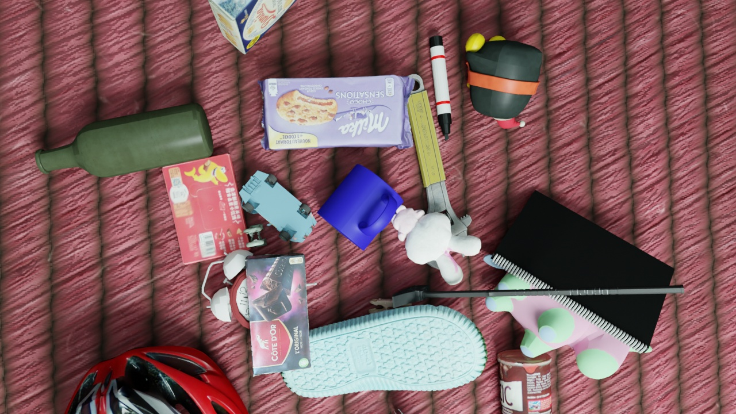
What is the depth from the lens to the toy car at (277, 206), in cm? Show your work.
Edge pixels: (246, 182), (309, 235)
True span across the line of sight ≈ 11.0 cm
Apparent span = √((309 − 246)² + (235 − 182)²) = 82 px
Focal length ≈ 530 px
Distance from the camera = focal length × true span / apparent span = 530 × 11.0 / 82 = 71.1 cm
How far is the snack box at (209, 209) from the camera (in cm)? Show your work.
Edge pixels: (195, 160), (217, 258)
True span across the line of sight ≈ 13.3 cm
Apparent span = √((217 − 195)² + (258 − 160)²) = 100 px
Distance from the camera = focal length × true span / apparent span = 530 × 13.3 / 100 = 70.5 cm
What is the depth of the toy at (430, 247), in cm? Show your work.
Edge pixels: (398, 207), (474, 255)
True span across the line of sight ≈ 12.1 cm
Apparent span = √((474 − 398)² + (255 − 207)²) = 90 px
Distance from the camera = focal length × true span / apparent span = 530 × 12.1 / 90 = 71.3 cm
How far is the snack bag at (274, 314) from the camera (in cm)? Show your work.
Edge pixels: (274, 255), (282, 371)
True span across the line of sight ≈ 14.7 cm
Apparent span = √((282 − 274)² + (371 − 255)²) = 116 px
Distance from the camera = focal length × true span / apparent span = 530 × 14.7 / 116 = 67.2 cm
